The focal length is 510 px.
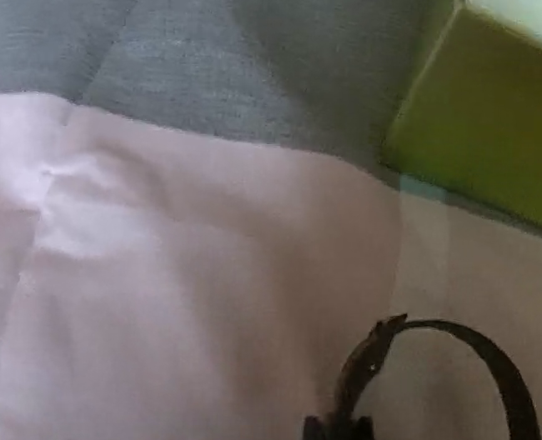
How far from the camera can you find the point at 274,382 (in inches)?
5.21

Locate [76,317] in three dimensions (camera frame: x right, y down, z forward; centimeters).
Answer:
(-5.6, 2.5, 13.6)

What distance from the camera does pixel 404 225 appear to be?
0.152m

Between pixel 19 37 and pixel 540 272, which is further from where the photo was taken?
pixel 19 37

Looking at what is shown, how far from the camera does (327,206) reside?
0.501 ft

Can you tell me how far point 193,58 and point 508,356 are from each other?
14.3 cm

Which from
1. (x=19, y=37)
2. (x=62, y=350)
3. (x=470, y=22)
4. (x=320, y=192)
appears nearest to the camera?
(x=470, y=22)

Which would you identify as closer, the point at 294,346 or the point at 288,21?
the point at 294,346

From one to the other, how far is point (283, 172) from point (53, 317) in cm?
8.0

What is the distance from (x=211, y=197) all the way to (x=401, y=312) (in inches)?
2.56

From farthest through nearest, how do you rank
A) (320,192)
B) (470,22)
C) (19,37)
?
(19,37) → (320,192) → (470,22)

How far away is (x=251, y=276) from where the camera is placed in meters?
0.143

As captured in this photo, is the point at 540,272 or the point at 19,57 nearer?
the point at 540,272

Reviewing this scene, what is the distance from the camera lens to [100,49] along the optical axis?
0.574 feet

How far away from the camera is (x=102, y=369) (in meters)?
0.131

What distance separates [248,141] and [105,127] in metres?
0.047

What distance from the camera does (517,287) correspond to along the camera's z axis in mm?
148

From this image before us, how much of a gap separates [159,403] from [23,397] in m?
0.040

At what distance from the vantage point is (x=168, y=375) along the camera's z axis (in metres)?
0.131

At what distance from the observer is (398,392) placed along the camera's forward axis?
0.134m

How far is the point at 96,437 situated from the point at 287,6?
6.44 inches

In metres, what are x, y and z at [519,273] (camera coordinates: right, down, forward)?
(0.080, 0.016, 0.150)

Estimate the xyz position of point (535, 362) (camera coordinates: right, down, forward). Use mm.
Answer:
(82, 43, 139)
